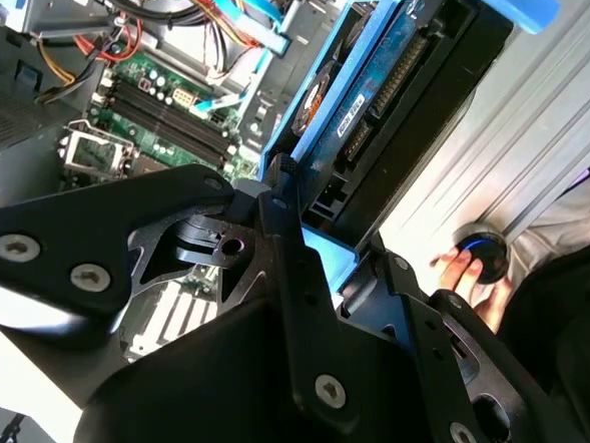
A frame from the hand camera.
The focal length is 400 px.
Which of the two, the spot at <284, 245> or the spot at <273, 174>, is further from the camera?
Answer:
the spot at <273, 174>
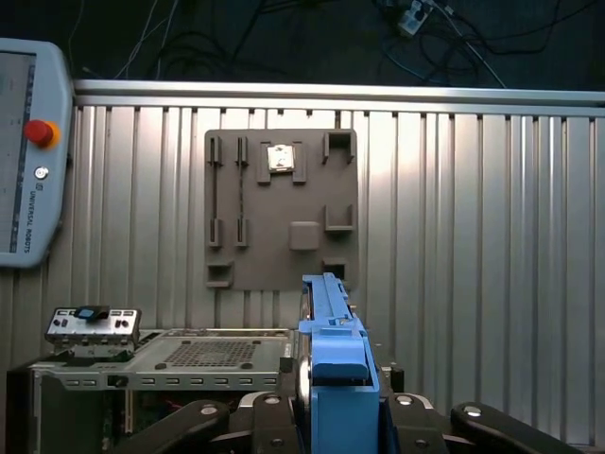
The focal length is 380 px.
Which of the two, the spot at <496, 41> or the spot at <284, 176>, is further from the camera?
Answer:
the spot at <496, 41>
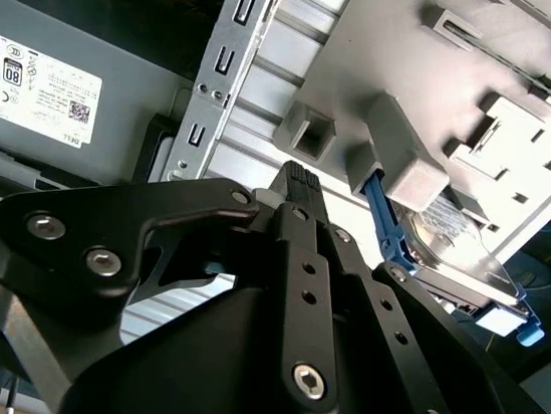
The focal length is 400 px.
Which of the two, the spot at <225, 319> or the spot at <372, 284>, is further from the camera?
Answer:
the spot at <372, 284>
